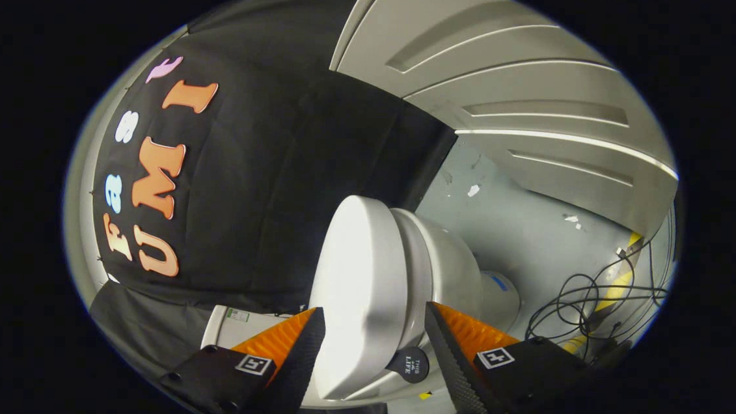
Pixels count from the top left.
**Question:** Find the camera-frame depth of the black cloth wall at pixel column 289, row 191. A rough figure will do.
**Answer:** 1002 mm

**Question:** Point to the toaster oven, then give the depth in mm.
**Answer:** not in view

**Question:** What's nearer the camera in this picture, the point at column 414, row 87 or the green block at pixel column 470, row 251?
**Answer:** green block not visible

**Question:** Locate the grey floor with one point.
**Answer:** column 511, row 223

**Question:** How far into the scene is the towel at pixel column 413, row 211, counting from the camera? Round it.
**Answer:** not found

